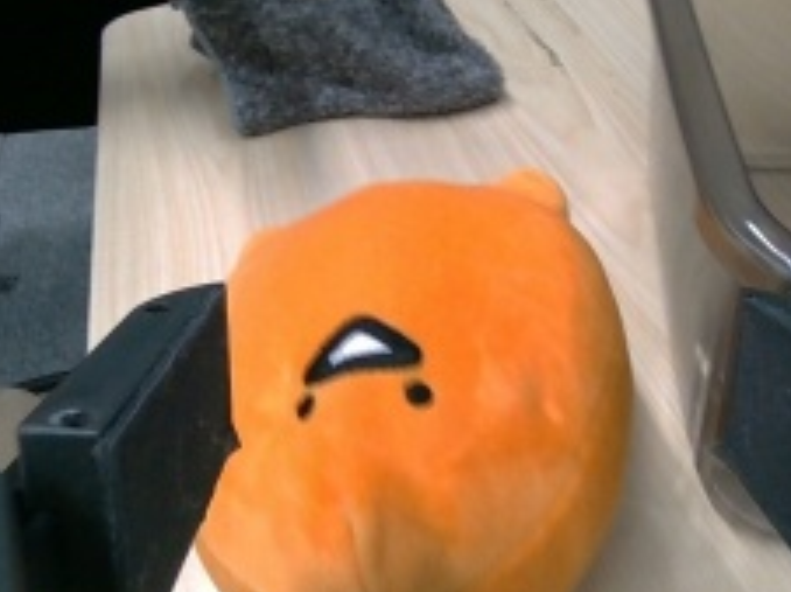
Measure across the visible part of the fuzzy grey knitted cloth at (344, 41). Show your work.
True span ≈ 13.5 cm
Edges: (211, 57), (461, 28)
Span in the image = √((461 - 211)² + (57 - 28)²) = 252 px
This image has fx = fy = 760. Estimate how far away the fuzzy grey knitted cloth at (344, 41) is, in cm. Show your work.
Depth = focal length × true span / span in the image = 760 × 13.5 / 252 = 40.7 cm
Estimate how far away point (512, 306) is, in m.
0.184
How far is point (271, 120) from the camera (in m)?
0.409
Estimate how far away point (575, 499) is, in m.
0.170
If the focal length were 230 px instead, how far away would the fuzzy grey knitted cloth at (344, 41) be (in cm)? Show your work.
Depth = focal length × true span / span in the image = 230 × 13.5 / 252 = 12.3 cm
